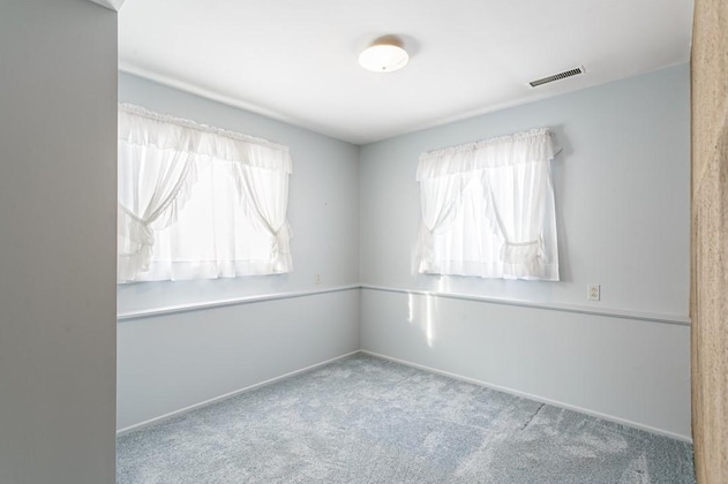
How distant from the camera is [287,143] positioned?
3693mm

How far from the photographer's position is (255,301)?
335cm

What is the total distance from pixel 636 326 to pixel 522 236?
1.02 metres

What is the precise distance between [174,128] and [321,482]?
2658 millimetres

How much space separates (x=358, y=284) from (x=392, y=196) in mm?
1156

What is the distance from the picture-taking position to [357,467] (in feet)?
7.11

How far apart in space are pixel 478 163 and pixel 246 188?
84.8 inches

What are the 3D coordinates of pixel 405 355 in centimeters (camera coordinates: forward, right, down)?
(399, 45, 125)

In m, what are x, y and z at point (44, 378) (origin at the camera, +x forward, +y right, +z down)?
(1.10, -0.98, 0.42)

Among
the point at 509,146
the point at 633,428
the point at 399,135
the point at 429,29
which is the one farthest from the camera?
the point at 399,135

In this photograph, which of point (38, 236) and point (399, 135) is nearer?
point (38, 236)

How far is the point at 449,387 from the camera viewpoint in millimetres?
3346

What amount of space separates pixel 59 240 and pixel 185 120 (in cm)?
204

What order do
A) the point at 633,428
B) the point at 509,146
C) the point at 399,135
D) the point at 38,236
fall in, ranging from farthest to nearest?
the point at 399,135
the point at 509,146
the point at 633,428
the point at 38,236

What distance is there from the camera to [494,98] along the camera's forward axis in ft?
10.1

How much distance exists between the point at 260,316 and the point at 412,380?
5.21 ft

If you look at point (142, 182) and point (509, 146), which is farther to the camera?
point (509, 146)

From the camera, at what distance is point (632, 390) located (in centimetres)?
263

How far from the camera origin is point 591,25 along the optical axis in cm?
207

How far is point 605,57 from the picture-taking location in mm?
2405

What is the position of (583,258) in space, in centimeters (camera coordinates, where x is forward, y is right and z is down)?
(289, 174, 13)

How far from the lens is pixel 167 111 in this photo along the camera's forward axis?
2.80m

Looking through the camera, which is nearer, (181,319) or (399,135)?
(181,319)
